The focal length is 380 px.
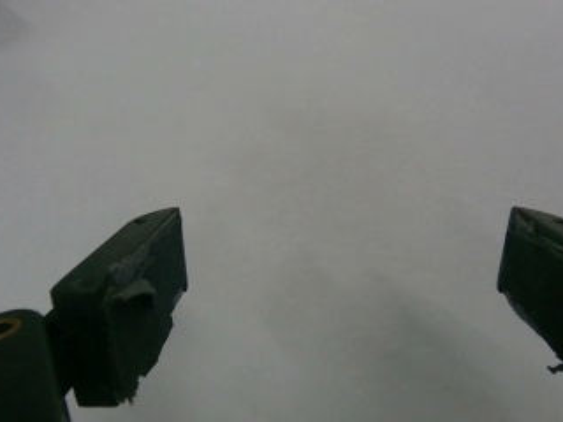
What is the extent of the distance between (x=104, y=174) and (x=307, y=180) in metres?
0.08

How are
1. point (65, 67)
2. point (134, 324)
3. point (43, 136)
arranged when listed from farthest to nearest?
point (65, 67)
point (43, 136)
point (134, 324)

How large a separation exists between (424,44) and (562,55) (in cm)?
6.9

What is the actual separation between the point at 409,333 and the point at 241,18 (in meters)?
0.18

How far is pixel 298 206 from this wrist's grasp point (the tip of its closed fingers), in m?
0.04

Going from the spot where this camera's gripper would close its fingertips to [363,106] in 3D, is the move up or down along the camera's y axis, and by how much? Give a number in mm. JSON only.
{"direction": "up", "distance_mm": 55}

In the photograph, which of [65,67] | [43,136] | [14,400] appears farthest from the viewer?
[65,67]

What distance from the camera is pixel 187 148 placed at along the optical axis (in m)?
0.17

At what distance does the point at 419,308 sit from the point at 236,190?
0.269ft

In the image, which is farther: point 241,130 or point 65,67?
point 65,67

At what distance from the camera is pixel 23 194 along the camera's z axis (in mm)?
159

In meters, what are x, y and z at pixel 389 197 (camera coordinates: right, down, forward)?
(0.043, -0.005, 0.150)

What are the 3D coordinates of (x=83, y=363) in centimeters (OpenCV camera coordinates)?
(-3.4, 2.6, 6.7)

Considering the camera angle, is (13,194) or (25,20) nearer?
(13,194)

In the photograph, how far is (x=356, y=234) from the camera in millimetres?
143

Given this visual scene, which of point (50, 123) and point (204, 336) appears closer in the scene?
point (204, 336)

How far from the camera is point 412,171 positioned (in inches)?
6.11

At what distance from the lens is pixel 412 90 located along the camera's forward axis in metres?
0.18

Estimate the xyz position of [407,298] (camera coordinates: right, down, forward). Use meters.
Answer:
(0.044, 0.030, 0.130)

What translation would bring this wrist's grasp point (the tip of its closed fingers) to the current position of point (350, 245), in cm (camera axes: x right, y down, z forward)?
(1.0, 0.6, 3.0)

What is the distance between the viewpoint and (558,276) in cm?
6.9

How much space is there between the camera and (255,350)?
0.410ft

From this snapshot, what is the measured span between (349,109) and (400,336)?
0.333ft

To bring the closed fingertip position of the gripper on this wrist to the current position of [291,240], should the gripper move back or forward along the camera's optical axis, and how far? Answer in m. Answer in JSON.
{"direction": "forward", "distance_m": 0.032}

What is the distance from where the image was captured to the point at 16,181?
162 mm

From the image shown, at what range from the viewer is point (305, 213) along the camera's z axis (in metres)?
0.15

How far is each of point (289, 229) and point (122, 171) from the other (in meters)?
0.07
